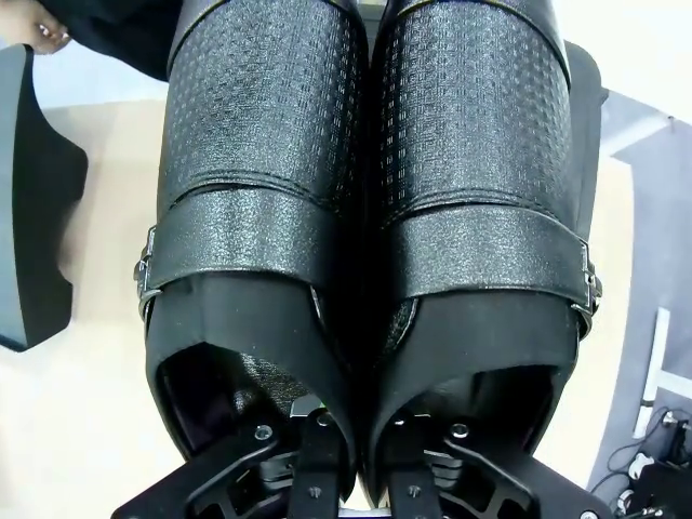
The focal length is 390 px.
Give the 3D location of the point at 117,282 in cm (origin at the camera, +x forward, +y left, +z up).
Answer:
(30.0, 19.9, -1.3)

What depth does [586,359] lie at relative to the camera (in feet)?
0.930

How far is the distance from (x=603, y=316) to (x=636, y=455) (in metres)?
1.337

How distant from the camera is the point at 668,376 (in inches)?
38.41

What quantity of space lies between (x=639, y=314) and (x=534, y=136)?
1361 mm

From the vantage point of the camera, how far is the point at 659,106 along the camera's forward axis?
291mm

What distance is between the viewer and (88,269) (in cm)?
30.2

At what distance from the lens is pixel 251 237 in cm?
10.4

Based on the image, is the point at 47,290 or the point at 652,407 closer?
the point at 47,290

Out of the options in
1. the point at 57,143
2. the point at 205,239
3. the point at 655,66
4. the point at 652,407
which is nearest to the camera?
the point at 205,239

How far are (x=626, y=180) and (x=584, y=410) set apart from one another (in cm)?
21.0

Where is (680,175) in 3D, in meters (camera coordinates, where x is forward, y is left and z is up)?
(1.070, -1.266, 0.347)

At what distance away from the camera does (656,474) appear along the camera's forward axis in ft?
2.973

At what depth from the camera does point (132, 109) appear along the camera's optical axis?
307 mm

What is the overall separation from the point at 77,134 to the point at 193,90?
11.61 inches

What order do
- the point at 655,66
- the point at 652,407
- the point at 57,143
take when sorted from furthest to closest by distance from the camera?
the point at 652,407
the point at 655,66
the point at 57,143

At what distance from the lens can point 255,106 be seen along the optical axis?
0.112 m

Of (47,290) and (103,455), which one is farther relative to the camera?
(103,455)

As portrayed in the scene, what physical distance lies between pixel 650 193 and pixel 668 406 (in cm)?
79.8

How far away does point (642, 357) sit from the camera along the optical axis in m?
1.070

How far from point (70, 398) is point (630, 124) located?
0.893m

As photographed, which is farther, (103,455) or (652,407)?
(652,407)

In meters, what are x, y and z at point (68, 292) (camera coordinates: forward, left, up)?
(0.297, 0.256, -0.023)
